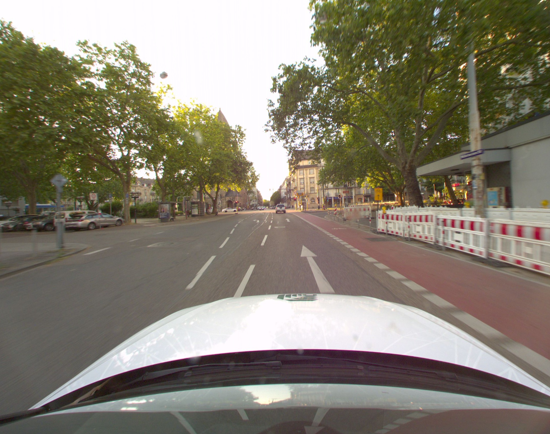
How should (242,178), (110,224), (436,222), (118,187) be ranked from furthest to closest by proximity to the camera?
(118,187), (242,178), (110,224), (436,222)

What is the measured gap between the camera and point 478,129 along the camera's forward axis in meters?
8.21

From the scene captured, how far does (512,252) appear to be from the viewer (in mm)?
5096

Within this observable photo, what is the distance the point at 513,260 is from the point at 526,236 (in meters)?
0.65

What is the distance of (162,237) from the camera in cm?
1292

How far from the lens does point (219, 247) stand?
897 centimetres

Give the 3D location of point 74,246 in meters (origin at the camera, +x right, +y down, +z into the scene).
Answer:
(-8.47, 1.22, 11.15)

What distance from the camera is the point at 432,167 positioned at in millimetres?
12459

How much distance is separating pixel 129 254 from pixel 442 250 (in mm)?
10016

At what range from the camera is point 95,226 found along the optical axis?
23151mm

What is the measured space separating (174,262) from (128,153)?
2621 cm

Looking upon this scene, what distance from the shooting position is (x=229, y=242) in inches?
407

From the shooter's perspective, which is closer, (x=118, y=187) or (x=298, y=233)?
(x=298, y=233)

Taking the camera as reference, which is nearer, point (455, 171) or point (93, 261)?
point (93, 261)

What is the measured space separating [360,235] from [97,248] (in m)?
11.0

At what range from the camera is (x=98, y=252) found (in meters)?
9.30

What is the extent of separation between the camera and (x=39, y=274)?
6560 mm

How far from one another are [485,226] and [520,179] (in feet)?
20.7

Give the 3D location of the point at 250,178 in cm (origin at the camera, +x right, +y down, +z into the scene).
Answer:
(-567, -929, 5824)

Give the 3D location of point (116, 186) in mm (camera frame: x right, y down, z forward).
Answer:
(-45400, -9034, 73499)

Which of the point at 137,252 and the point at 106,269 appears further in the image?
the point at 137,252

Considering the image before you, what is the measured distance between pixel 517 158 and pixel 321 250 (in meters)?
9.52

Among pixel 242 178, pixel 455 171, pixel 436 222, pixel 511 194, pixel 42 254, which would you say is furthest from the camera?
pixel 242 178
